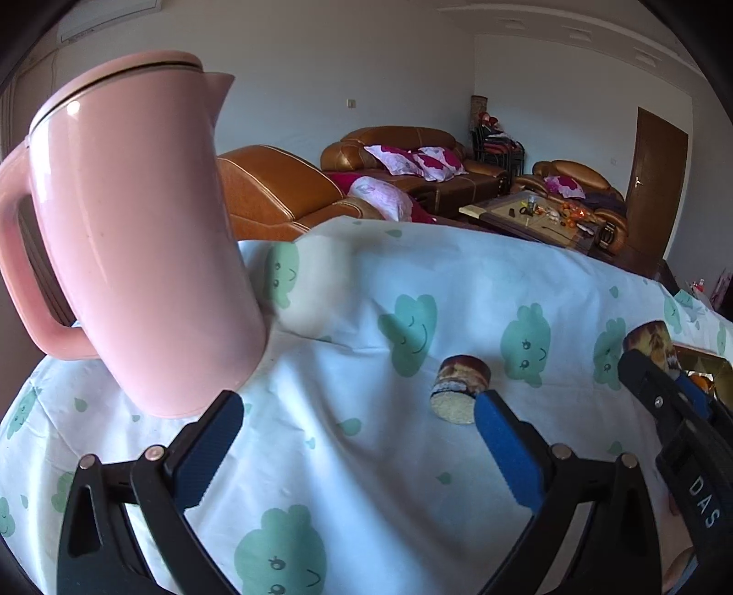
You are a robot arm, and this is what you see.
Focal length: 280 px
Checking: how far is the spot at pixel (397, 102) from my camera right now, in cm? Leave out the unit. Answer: 243.6
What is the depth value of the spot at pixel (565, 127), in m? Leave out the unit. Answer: 2.441
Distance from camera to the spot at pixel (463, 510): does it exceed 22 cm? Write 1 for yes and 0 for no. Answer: 0
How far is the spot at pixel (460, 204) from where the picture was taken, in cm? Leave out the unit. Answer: 227.1
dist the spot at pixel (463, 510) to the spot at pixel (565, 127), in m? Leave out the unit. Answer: 4.575
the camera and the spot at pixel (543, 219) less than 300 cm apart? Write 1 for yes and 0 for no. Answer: 1
